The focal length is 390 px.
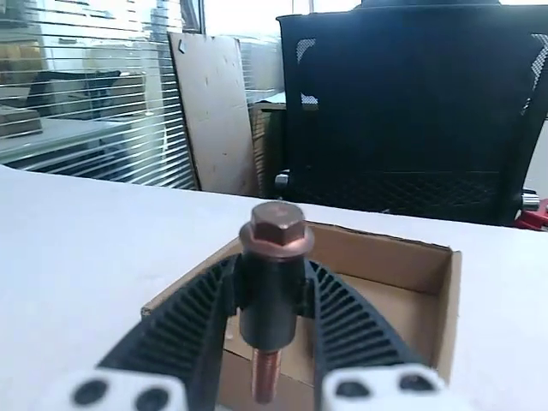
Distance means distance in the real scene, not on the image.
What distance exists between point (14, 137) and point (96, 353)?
860mm

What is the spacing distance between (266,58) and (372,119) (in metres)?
1.134

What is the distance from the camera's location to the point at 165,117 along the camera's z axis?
120.2cm

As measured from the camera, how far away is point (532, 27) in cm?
59.3

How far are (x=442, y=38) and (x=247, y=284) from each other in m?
0.649

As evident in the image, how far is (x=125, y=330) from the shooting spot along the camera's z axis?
0.258m

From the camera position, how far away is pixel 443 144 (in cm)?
70.1

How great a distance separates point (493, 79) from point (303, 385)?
0.645 m

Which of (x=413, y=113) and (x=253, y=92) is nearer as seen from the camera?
(x=413, y=113)

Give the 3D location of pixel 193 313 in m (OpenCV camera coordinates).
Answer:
(-0.023, 0.027, 0.098)

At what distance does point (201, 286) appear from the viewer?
0.110m

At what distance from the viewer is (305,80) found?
72.3 cm

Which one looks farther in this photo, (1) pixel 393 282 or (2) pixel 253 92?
(2) pixel 253 92

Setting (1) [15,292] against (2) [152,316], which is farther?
(1) [15,292]

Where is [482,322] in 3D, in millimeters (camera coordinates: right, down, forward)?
(136, 79, 263)

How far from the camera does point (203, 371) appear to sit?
0.279 feet

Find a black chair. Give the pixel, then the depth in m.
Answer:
(410, 112), 0.691 m

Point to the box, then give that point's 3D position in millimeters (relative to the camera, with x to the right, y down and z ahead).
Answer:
(410, 266), at (97, 46, 292)

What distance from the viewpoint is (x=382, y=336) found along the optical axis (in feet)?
0.301
